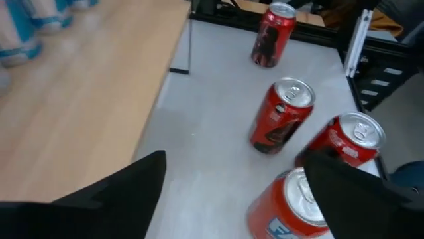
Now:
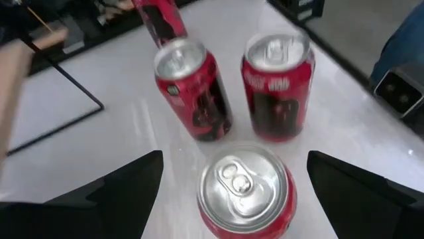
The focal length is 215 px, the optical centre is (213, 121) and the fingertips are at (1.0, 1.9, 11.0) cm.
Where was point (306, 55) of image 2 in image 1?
[377, 146]
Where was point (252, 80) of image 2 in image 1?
[335, 137]
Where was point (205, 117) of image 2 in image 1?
[278, 136]
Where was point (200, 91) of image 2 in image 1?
[293, 120]
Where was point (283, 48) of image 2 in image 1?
[366, 131]
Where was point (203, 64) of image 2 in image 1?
[308, 106]
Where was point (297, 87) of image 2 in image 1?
[358, 160]
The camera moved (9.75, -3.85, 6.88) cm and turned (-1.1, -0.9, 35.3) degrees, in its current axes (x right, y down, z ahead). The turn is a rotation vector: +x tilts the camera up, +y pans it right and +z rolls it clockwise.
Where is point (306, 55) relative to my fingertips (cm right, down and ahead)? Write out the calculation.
Same point in image 1: (377, 146)
Lens distortion: small
Corrected for the turn = (377, 146) rotated by (1.1, 0.9, -35.3) degrees = (365, 41)
Parallax in x = 365 - 306 = 59 px
Pixels from centre = 365 - 213 = 152 px
Depth = (focal length × move right - pixels from centre × move ahead) / parallax = (215 × 9.75 - 152 × 6.88) / 59 = (2096.25 - 1045.76) / 59 = 1050.49 / 59 = 17.8 cm
Right of the camera = (x - centre x) × depth / focal length = (306 - 213) × 17.8 / 215 = 7.7 cm
Down from the camera = (y - centre y) × depth / focal length = (55 - 121) × 17.8 / 215 = -5.5 cm
From the fingertips = (right, down, depth) - fingertips = (7.7, -5.5, 17.8) - (1.0, 1.9, 11.0) = (6.7, -7.4, 6.8) cm
Between the fingers? no
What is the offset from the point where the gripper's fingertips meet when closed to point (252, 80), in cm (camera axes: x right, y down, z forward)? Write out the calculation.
Same point in image 1: (335, 137)
Lens distortion: small
Corrected for the turn = (335, 137) rotated by (1.1, 0.9, -35.3) degrees = (325, 58)
Parallax in x = 325 - 252 = 73 px
Pixels from centre = 325 - 213 = 112 px
Depth = (focal length × move right - pixels from centre × move ahead) / parallax = (215 × 9.75 - 112 × 6.88) / 73 = (2096.25 - 770.56) / 73 = 1325.69 / 73 = 18.2 cm
Right of the camera = (x - centre x) × depth / focal length = (252 - 213) × 18.2 / 215 = 3.3 cm
Down from the camera = (y - centre y) × depth / focal length = (80 - 121) × 18.2 / 215 = -3.5 cm
From the fingertips = (right, down, depth) - fingertips = (3.3, -3.5, 18.2) - (1.0, 1.9, 11.0) = (2.3, -5.4, 7.2) cm
Between the fingers? no
